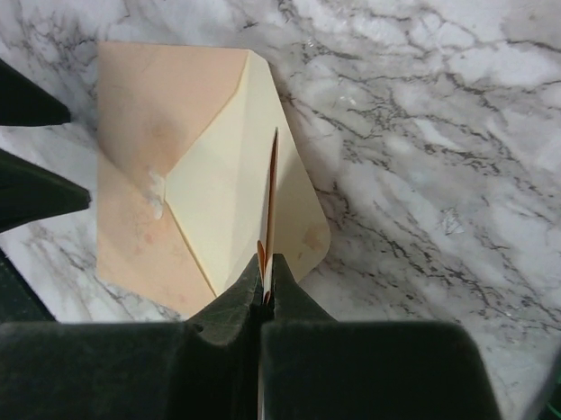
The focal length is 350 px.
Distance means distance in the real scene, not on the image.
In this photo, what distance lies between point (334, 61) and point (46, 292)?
30.3cm

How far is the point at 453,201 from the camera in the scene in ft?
0.47

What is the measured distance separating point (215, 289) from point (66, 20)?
0.20 meters

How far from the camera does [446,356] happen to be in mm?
32

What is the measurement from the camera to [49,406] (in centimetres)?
3.0

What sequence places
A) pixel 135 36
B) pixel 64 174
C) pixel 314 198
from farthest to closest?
pixel 64 174 > pixel 135 36 > pixel 314 198

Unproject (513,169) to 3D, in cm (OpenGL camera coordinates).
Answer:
(8.9, 1.6, -13.3)

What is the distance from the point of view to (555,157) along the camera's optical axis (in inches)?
4.98

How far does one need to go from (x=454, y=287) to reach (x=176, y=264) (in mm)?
158

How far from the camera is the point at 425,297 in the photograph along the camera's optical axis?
157 millimetres

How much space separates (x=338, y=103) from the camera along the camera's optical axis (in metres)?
0.16

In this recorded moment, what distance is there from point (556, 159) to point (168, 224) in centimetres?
19.5

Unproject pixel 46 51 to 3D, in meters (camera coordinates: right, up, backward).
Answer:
(-0.162, 0.110, -0.245)

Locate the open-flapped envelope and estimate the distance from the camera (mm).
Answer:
[139,158], 221 mm

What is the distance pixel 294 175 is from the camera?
0.17m

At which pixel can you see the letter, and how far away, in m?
(271, 185), 0.180 m

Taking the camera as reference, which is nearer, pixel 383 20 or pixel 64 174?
pixel 383 20

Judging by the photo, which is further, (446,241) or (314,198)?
(314,198)

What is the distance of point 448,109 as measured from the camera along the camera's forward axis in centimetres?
13.9
